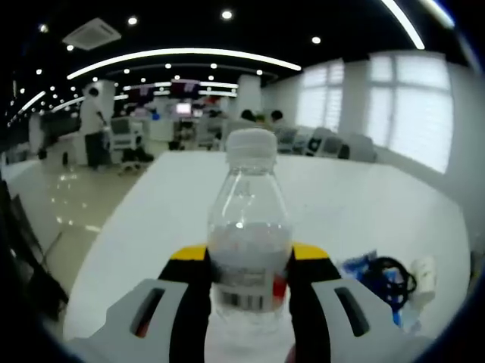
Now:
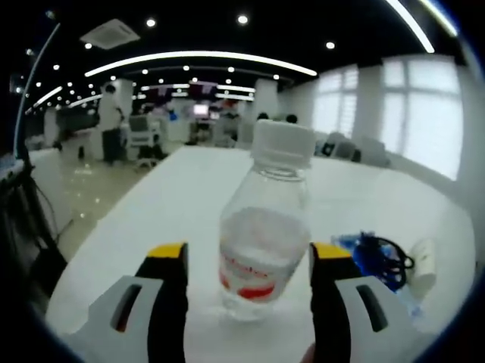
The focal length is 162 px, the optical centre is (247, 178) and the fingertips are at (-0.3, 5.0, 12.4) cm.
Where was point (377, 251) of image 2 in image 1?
[381, 275]
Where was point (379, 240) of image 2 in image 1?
[382, 261]
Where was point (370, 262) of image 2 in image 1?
[374, 287]
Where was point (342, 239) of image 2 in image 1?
[346, 263]
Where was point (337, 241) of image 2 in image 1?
[342, 266]
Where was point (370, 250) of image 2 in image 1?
[374, 275]
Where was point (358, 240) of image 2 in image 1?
[363, 265]
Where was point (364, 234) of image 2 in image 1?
[368, 257]
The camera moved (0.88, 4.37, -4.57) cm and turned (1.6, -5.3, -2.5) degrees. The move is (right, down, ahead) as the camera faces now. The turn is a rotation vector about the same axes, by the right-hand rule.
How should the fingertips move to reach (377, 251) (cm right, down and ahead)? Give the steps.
Same point in image 1: (381, 275)
Lens distortion: too large to triangulate
Depth: about 15.4 cm
Right of the camera: about 18.3 cm
Down from the camera: about 10.3 cm
Offset = (right, down, depth) - fingertips = (18.3, 10.3, 15.4) - (-0.3, 5.0, 12.4) = (18.6, 5.3, 3.0) cm
Between the fingers? no
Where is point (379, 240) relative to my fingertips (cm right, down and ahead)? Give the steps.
Same point in image 1: (382, 261)
Lens distortion: too large to triangulate
Depth: about 18.2 cm
Right of the camera: about 21.5 cm
Down from the camera: about 10.1 cm
Offset = (right, down, depth) - fingertips = (21.5, 10.1, 18.2) - (-0.3, 5.0, 12.4) = (21.8, 5.1, 5.8) cm
Between the fingers? no
